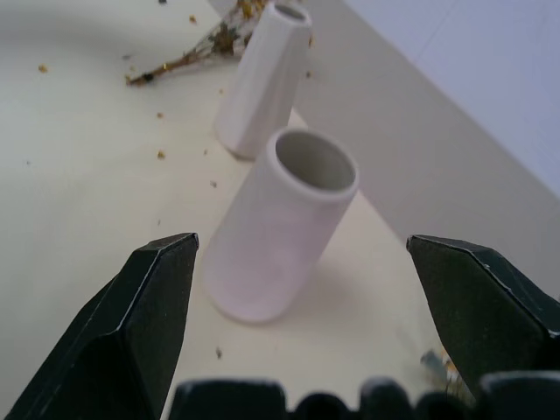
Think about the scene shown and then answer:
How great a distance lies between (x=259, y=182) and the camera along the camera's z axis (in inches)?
7.83

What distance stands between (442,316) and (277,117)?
29.3 cm

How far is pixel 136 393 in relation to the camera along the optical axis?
0.062 metres

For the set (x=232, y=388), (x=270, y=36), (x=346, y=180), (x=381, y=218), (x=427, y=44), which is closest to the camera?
(x=232, y=388)

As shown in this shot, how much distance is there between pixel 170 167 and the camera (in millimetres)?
335

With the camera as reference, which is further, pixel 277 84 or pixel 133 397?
pixel 277 84

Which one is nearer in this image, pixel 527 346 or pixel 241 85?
pixel 527 346

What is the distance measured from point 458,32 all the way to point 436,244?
2.250 feet

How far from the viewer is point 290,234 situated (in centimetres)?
19.9

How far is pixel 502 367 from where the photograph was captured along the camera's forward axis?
0.066 metres

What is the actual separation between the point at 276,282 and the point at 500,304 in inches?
6.76

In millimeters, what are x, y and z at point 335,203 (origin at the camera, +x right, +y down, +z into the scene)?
(31, -3, 186)

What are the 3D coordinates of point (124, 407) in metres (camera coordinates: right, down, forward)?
(-0.028, 0.036, 0.061)

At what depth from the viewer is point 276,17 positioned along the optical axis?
28.8 cm

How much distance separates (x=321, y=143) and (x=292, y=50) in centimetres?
13.5

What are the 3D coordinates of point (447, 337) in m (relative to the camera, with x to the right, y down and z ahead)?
(0.042, 0.032, 0.084)

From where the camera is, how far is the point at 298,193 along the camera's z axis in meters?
0.181

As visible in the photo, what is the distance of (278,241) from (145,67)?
32.5 cm

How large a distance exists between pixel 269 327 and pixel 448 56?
624mm

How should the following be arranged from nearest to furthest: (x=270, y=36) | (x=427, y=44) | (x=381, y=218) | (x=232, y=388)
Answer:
(x=232, y=388), (x=270, y=36), (x=381, y=218), (x=427, y=44)

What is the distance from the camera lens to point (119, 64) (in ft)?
1.312

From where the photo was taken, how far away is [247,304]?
25.0 cm
